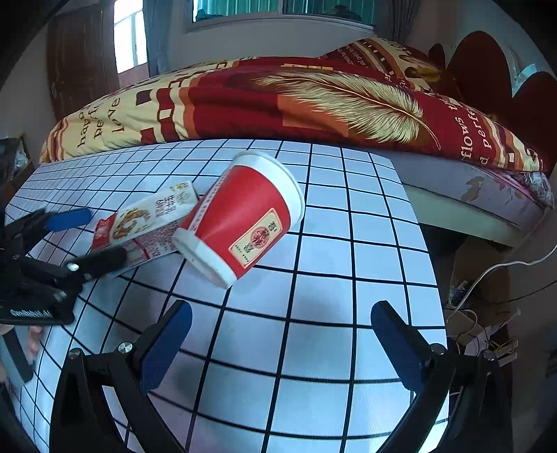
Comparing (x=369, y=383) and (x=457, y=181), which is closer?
(x=369, y=383)

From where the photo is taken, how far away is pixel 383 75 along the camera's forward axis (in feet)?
1.673

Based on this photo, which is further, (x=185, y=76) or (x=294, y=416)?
(x=185, y=76)

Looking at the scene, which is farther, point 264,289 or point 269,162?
point 264,289

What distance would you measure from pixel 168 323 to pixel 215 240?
0.049 m

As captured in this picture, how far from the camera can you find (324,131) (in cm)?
29.8

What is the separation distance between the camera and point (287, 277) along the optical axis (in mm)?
157

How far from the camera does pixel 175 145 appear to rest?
31.4cm

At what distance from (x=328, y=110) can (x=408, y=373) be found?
0.337m

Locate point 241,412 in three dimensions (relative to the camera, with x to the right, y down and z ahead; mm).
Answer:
(-23, 101, 95)

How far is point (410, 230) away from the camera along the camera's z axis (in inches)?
7.48

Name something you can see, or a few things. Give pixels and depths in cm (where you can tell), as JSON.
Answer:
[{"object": "carton", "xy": [146, 223]}, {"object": "cup", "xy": [244, 223], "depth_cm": 11.5}]

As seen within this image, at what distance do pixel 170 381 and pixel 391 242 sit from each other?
0.210 metres

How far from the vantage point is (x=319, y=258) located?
0.169 metres

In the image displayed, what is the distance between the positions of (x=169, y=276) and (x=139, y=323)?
0.047 meters

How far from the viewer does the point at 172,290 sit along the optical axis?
0.484ft

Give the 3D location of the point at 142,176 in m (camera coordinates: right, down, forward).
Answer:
(-0.202, -0.093, 0.255)

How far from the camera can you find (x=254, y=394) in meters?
0.103
